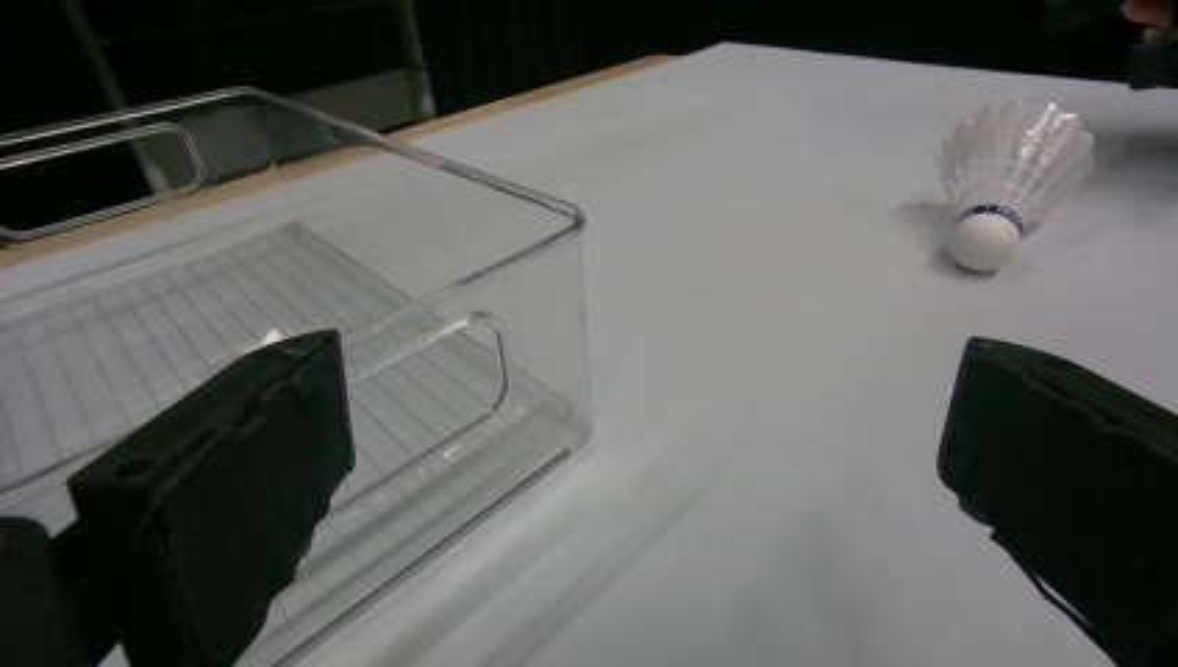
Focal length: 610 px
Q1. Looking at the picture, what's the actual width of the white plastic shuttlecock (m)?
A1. 0.069 meters

